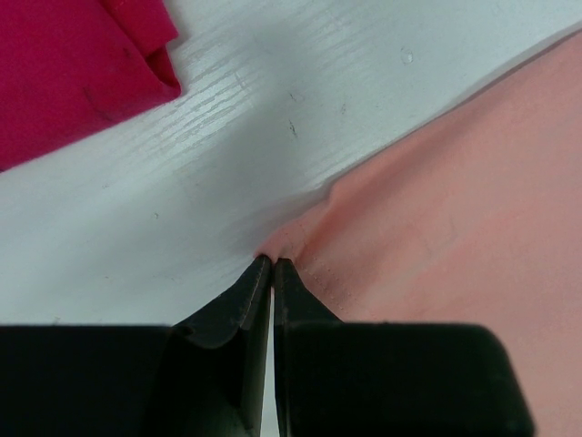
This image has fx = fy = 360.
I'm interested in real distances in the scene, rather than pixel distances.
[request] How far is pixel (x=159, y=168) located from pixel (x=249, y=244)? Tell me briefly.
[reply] 50 mm or so.
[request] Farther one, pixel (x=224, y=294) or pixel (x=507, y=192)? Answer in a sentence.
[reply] It's pixel (x=507, y=192).
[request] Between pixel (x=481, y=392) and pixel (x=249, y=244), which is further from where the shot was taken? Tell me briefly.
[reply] Probably pixel (x=249, y=244).
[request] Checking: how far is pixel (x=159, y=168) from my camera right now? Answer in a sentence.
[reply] The depth is 146 mm.
